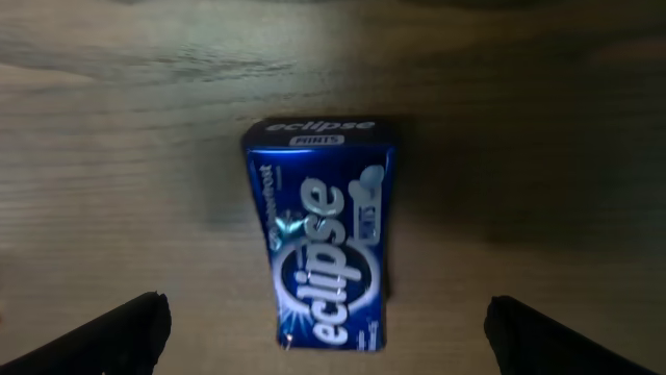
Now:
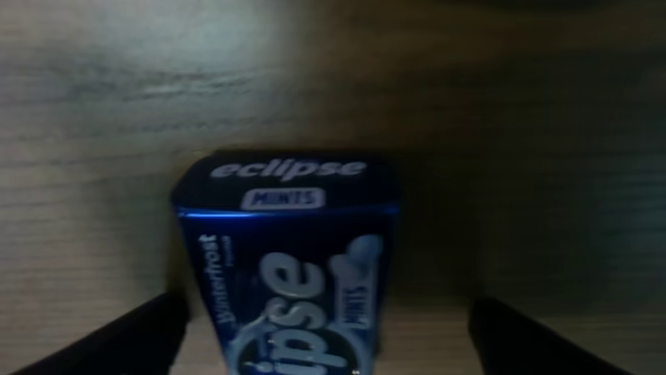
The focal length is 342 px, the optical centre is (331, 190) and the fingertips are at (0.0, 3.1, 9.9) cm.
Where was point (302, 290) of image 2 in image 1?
[328, 209]
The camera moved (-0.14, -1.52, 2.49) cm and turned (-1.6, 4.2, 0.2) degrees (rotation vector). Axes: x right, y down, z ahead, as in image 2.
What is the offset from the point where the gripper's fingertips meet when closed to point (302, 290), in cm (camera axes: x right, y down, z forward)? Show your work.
In image 1: (328, 209)
Lens distortion: small
Without the rotation = (328, 209) rotated by (1.6, -4.2, -0.2) degrees = (303, 200)
Shift in y = 200 - 290 = -90 px
Pixels from centre = 200 - 190 = 10 px
Depth = (focal length × move down - pixels from centre × move ahead) / shift = (342 × (-1.52) - 10 × 2.49) / (-90) = (-519.84 - 24.9) / (-90) = -544.74 / (-90) = 6.1 cm
Right of the camera = (x - centre x) × depth / focal length = (302 - 331) × 6.1 / 342 = -0.5 cm
Down from the camera = (y - centre y) × depth / focal length = (290 - 190) × 6.1 / 342 = 1.8 cm
From the fingertips = (right, down, depth) - fingertips = (-0.5, 1.8, 6.1) - (0.0, 3.1, 9.9) = (-0.5, -1.3, -3.8) cm
Between the fingers? no
